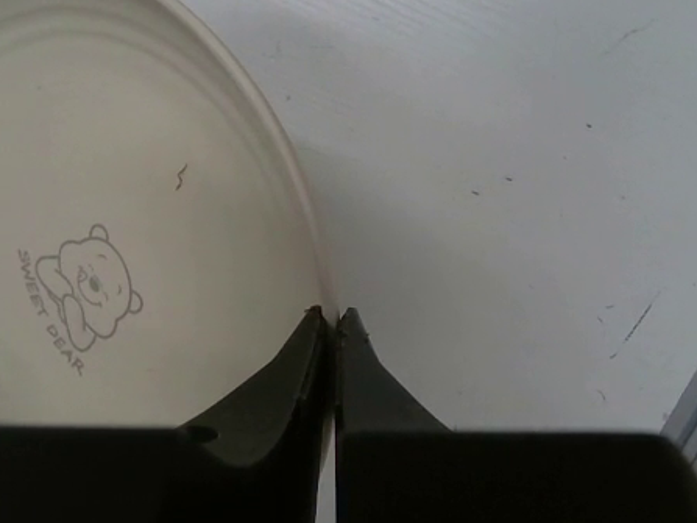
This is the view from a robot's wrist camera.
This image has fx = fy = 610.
> So how far away from us is the cream plate at <50, 213> in this picture?
roughly 186mm
> In this image, which is closer: point <622, 36> or point <636, 394>?
point <622, 36>
> Camera-to-point <452, 3> range?
roughly 343mm
> Can you tell how far point <222, 117> is from the camera?
roughly 157mm
